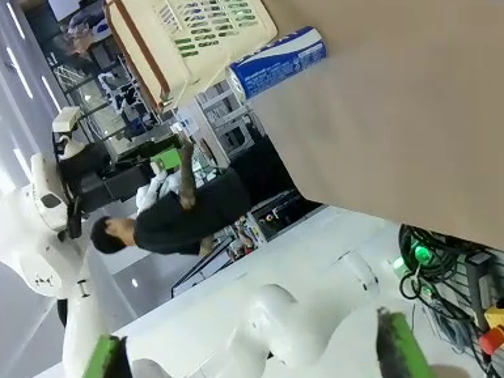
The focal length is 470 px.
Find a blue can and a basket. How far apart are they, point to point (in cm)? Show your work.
Blue can: pixel (278, 62), depth: about 58.0 cm
Basket: pixel (186, 3), depth: about 67.3 cm
Offset across the image: about 18.8 cm
Depth offset = 67.3 - 58.0 = 9.3 cm
Straight-line distance = sqrt(offset across the image^2 + depth offset^2) = sqrt(18.8^2 + 9.3^2) = 21.0 cm
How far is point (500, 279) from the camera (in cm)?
75.4
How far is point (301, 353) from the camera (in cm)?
85.6
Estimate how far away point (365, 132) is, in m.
0.639
